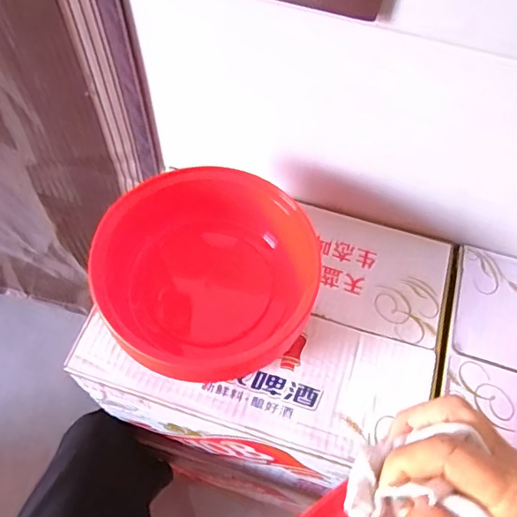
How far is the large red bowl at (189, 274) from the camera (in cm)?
42.1
